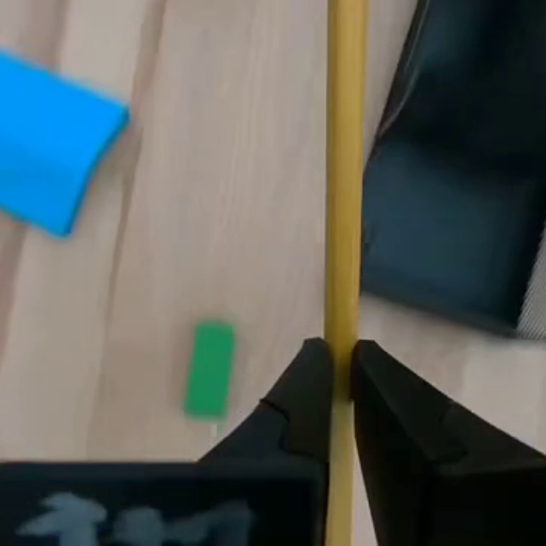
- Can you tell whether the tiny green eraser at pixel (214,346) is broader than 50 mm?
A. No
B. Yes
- A
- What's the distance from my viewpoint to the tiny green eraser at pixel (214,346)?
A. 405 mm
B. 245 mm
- B
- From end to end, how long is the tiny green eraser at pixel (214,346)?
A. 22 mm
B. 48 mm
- B
